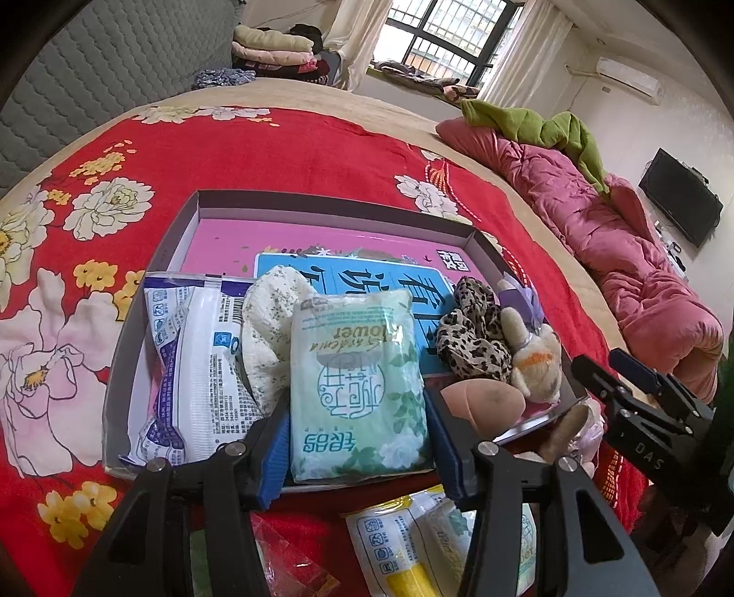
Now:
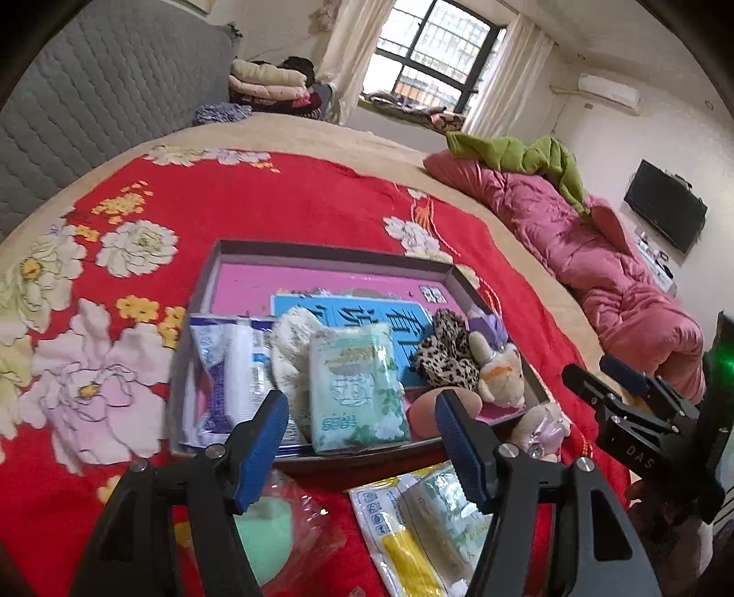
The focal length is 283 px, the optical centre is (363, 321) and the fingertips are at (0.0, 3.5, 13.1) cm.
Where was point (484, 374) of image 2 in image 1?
[519, 361]
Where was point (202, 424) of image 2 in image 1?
[147, 432]
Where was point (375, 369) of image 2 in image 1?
[386, 361]
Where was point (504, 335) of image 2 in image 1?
[540, 313]
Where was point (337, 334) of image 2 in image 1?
[332, 304]
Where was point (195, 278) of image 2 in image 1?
[163, 233]
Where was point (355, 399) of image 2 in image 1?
[353, 407]
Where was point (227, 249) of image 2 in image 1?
[206, 201]
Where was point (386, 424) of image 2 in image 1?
[399, 445]
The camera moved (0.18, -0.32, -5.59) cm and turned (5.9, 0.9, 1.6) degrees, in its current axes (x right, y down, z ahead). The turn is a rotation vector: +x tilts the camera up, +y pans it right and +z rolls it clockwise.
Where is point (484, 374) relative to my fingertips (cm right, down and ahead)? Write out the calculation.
Match in image 1: (519, 361)
Lens distortion: too large to triangulate
Depth by eye ≈ 22.7 cm
Right of the camera ≈ 10.5 cm
Down from the camera ≈ 4.6 cm
From the fingertips = (right, down, depth) − fingertips = (10.5, 4.6, 22.7) − (0.0, 3.5, 13.1) = (10.5, 1.1, 9.6) cm
Would closing now pinch that exact spot? no
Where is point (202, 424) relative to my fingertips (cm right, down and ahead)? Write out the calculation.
Match in image 1: (147, 432)
Lens distortion: too large to triangulate
Depth by eye ≈ 13.4 cm
Right of the camera ≈ -9.2 cm
Down from the camera ≈ 5.9 cm
From the fingertips = (right, down, depth) − fingertips = (-9.2, 5.9, 13.4) − (0.0, 3.5, 13.1) = (-9.2, 2.4, 0.3) cm
Would closing now pinch that exact spot? no
